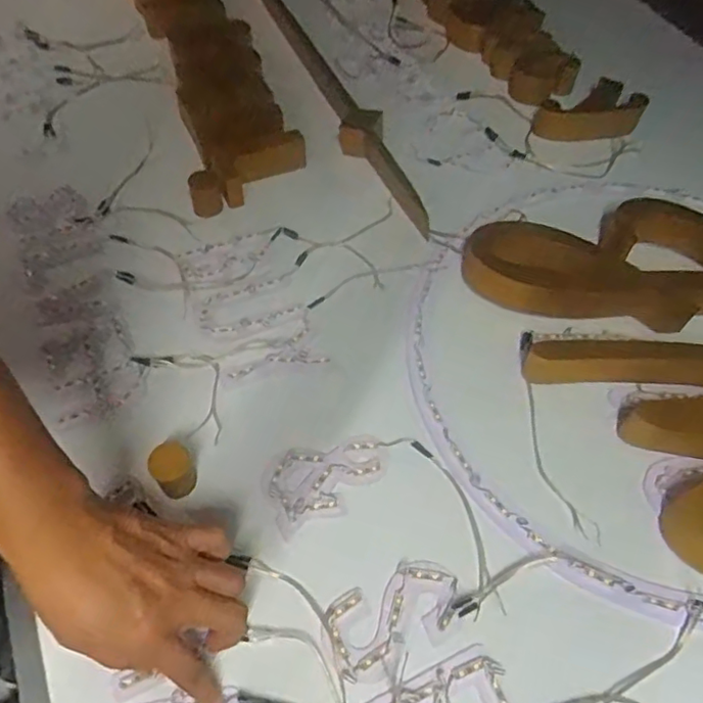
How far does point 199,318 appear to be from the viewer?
0.617 m

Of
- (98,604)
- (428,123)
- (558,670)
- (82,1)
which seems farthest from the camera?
(82,1)

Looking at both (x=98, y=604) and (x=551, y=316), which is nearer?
(x=98, y=604)

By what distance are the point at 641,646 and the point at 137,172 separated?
0.678 metres

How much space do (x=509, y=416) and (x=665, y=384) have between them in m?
0.154

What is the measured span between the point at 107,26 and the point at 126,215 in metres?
0.389

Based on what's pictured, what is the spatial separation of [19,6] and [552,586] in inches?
40.13

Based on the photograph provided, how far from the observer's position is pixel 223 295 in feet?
2.083

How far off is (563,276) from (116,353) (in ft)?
1.441

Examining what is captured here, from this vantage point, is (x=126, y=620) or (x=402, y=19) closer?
(x=126, y=620)

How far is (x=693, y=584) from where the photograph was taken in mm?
489

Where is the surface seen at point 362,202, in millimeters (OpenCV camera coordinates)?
(13, -174, 720)

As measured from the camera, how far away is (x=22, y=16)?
2.884 ft

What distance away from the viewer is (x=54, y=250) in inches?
26.17

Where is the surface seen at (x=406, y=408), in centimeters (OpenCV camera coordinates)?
(5.0, 5.2, 56.6)

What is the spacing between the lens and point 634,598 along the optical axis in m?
0.483

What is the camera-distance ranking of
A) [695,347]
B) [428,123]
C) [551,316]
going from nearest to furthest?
[695,347] < [551,316] < [428,123]

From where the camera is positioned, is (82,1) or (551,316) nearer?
(551,316)

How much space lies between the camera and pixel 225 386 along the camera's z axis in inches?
22.86

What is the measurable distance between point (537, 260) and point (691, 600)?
1.064 ft

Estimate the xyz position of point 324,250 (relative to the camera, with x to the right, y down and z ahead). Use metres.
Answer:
(-0.030, -0.111, 0.677)

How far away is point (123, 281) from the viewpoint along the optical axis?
2.070 feet

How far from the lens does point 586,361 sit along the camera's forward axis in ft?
1.852
